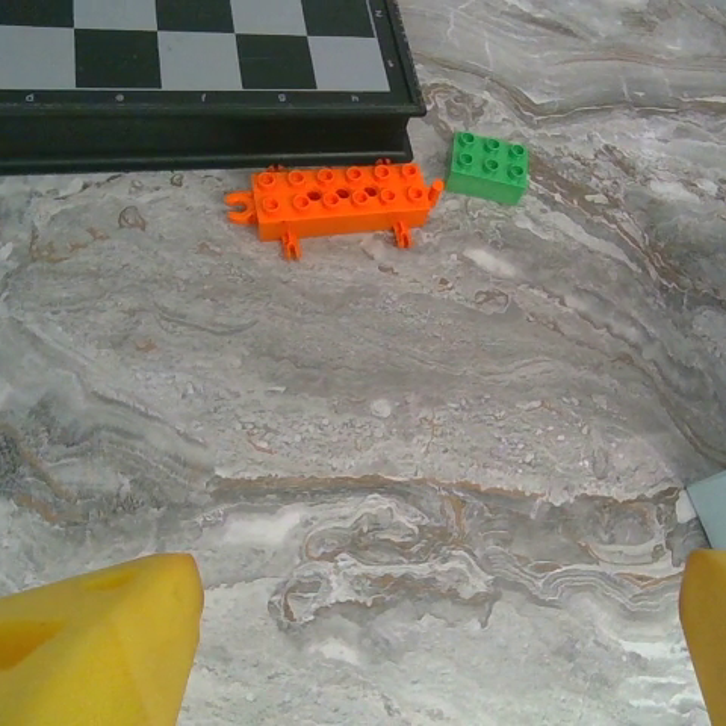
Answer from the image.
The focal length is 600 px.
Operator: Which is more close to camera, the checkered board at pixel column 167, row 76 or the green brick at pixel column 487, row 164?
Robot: The checkered board.
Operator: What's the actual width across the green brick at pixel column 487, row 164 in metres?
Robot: 0.047 m wide.
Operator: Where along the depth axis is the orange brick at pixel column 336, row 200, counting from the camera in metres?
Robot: I'd say 0.328 m.
